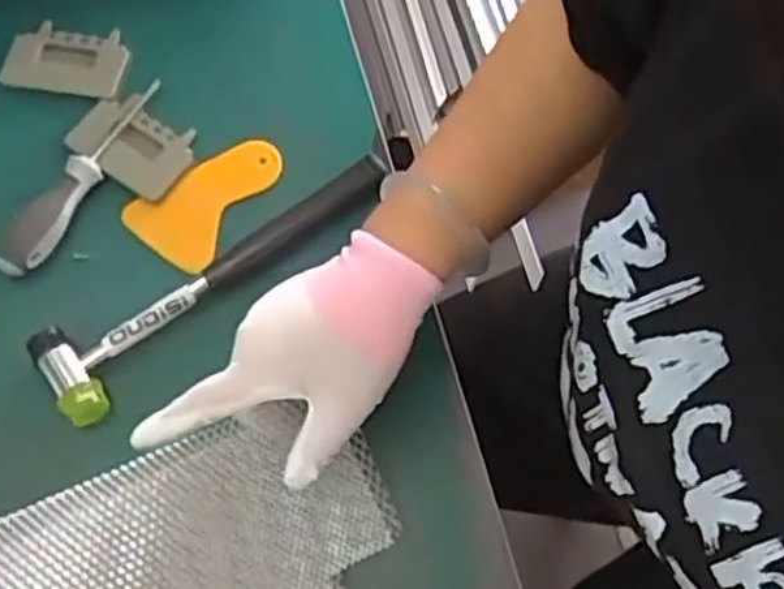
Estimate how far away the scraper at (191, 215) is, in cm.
59.1
